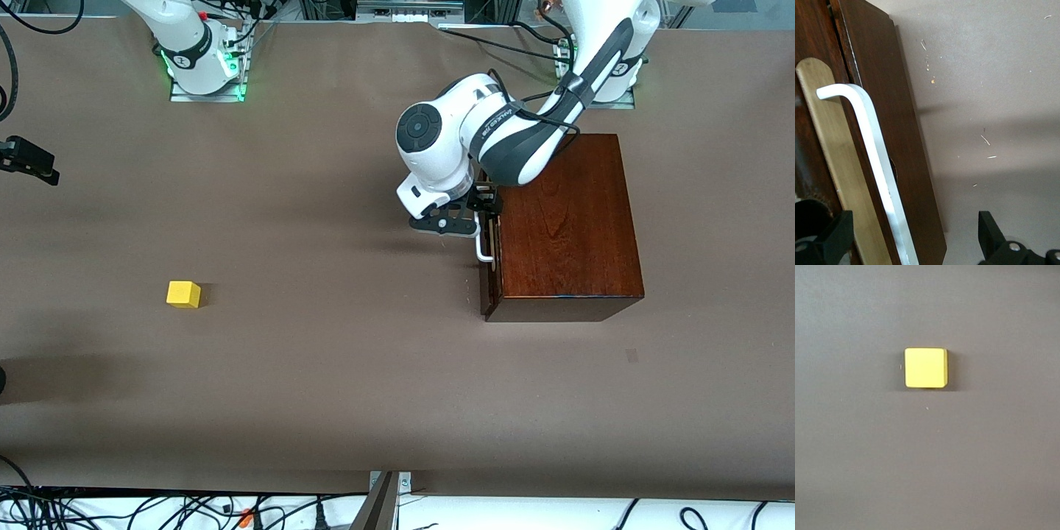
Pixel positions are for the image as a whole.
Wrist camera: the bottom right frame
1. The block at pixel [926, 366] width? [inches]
approximately 2.2 inches
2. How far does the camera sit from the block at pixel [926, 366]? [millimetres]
approximately 498 millimetres
